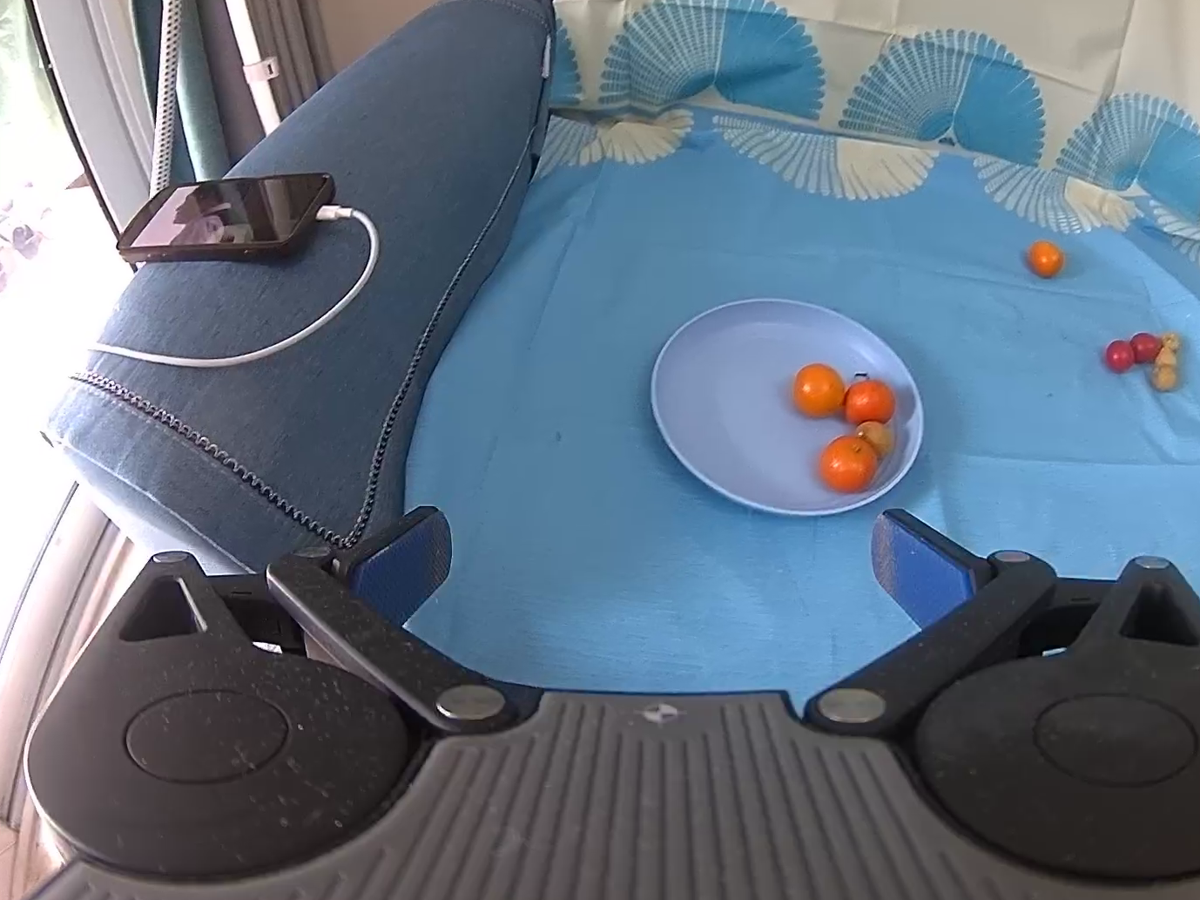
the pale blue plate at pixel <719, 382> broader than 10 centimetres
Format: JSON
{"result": true}
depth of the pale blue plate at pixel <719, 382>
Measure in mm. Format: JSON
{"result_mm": 475}
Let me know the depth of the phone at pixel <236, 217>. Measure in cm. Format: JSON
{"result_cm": 33}
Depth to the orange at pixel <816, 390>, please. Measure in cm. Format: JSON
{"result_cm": 44}
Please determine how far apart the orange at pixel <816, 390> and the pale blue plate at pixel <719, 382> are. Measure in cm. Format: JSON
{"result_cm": 7}
